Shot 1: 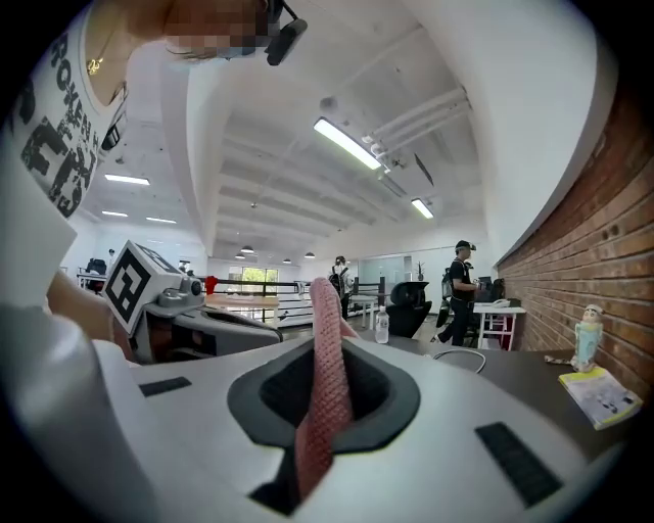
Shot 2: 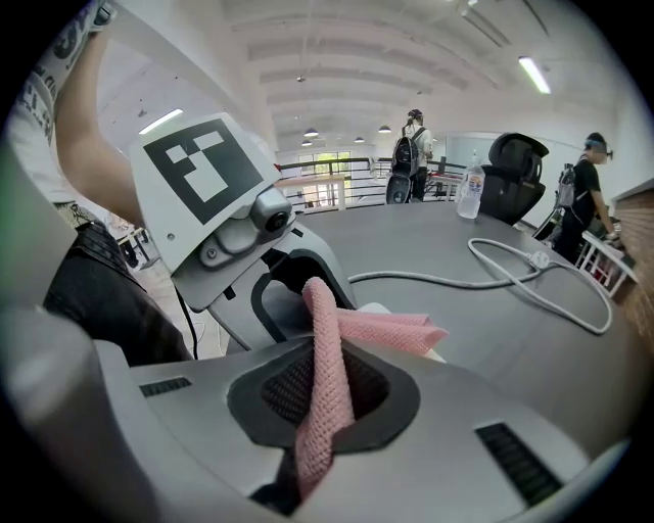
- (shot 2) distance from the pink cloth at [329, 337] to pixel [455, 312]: 0.17 m
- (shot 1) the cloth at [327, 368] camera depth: 0.07 m
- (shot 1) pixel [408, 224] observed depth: 5.31 m
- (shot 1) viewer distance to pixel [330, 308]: 0.10 m
